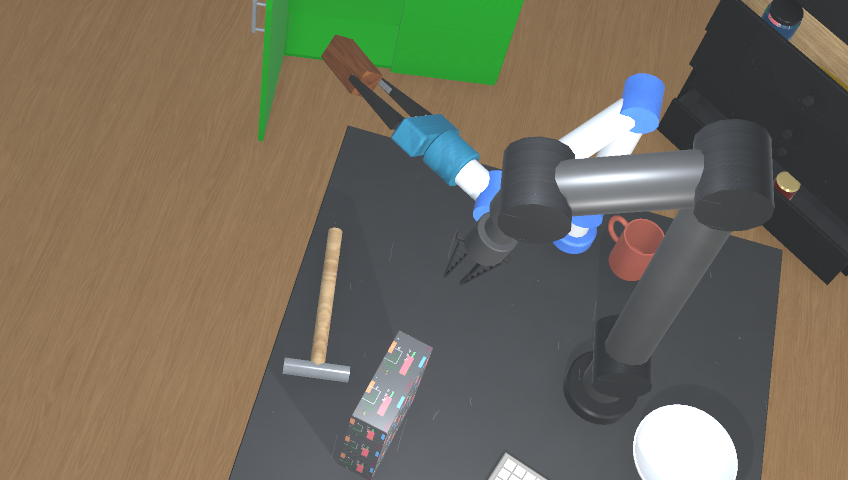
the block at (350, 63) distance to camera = 199 centimetres
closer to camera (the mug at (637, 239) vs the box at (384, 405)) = the box
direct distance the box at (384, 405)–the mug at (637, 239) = 67 centimetres
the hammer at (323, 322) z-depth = 206 centimetres
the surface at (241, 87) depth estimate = 329 centimetres
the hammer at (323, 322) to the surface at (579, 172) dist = 68 centimetres
